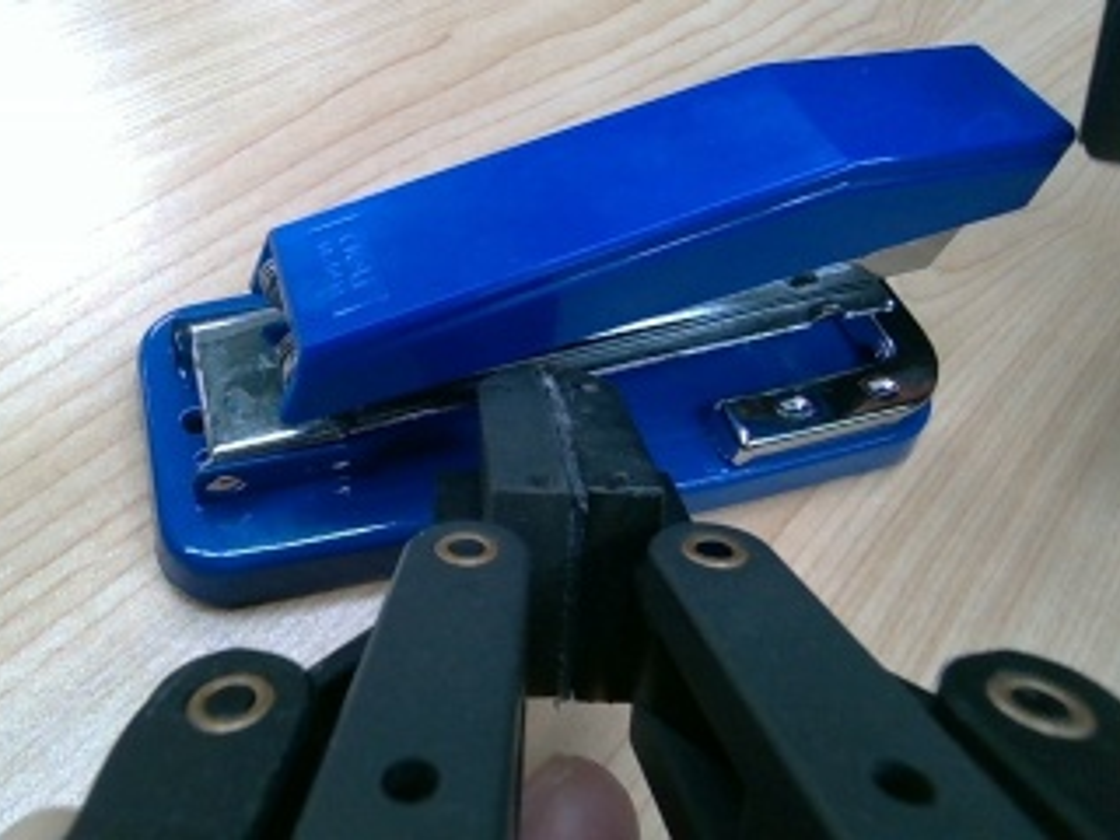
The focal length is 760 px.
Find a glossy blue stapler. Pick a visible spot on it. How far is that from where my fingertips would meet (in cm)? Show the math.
Where the fingertips would meet: pixel (530, 470), depth: about 11.4 cm
Glossy blue stapler: pixel (663, 250), depth: about 9.3 cm
Forward = object depth - fingertip depth = 9.3 - 11.4 = -2.1 cm
Right of the fingertips: about 1.5 cm
Down from the fingertips: about -2.8 cm
Straight-line distance = sqrt(forward^2 + right^2 + down^2) = sqrt((-2.1)^2 + 1.5^2 + (-2.8)^2) = 3.8 cm
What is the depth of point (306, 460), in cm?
10.5
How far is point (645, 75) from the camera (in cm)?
20.1
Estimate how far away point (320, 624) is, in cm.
10.8
